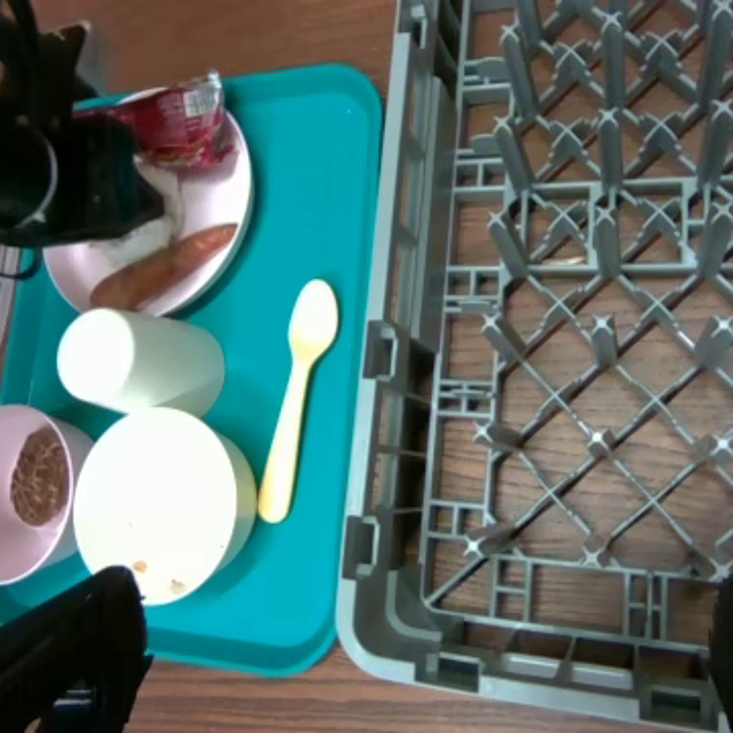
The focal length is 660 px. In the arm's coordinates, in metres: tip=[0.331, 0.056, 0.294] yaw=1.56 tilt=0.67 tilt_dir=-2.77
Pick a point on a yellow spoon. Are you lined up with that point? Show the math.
Yellow spoon: pixel (312, 332)
Going straight down, the gripper lands at: (571, 518)
Error right in the image ~ -0.164 m
Error up in the image ~ 0.116 m
Image right, in the arm's axes = (cos(yaw), sin(yaw)) = (cos(1.56), sin(1.56)) = (0.011, 1.000)
Image up, in the arm's axes = (-sin(yaw), cos(yaw)) = (-1.000, 0.011)
Move = error right * image right + error up * image up = -0.164 * (0.011, 1.000) + 0.116 * (-1.000, 0.011) = (-0.118, -0.163) m
Target = tip + move = (0.331, 0.056) + (-0.118, -0.163) = (0.213, -0.107) m
Distance to move = sqrt((-0.118)**2 + (-0.163)**2) = 0.201 m
Lined up (within 0.02 m)? 0.201 >= 0.02, so no
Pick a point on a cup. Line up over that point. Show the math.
Cup: pixel (139, 363)
Going straight down, the gripper lands at: (571, 518)
Error right in the image ~ -0.243 m
Error up in the image ~ 0.087 m
Image right, in the arm's axes = (cos(yaw), sin(yaw)) = (cos(1.56), sin(1.56)) = (0.011, 1.000)
Image up, in the arm's axes = (-sin(yaw), cos(yaw)) = (-1.000, 0.011)
Move = error right * image right + error up * image up = -0.243 * (0.011, 1.000) + 0.087 * (-1.000, 0.011) = (-0.090, -0.242) m
Target = tip + move = (0.331, 0.056) + (-0.090, -0.242) = (0.241, -0.186) m
Distance to move = sqrt((-0.090)**2 + (-0.242)**2) = 0.258 m
Lined up already (within 0.02 m)? 0.258 >= 0.02, so no
